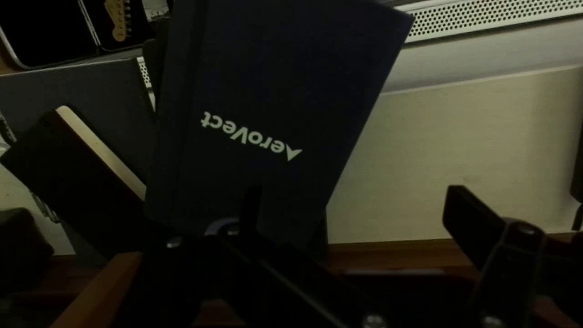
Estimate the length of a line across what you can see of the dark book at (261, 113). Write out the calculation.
Actual size ≈ 14.3 cm
Opposite edges: (159, 99), (362, 128)
Size in pixels = √((362 - 159)² + (128 - 99)²) = 205 px
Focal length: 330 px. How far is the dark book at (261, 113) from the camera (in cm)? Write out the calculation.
Distance = focal length · actual size / size in pixels = 330 · 14.3 / 205 = 23.0 cm
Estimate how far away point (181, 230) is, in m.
0.284
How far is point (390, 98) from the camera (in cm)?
25.3
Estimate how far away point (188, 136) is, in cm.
24.3
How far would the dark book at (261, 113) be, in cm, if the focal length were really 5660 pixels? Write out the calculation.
Distance = focal length · actual size / size in pixels = 5660 · 14.3 / 205 = 394.8 cm
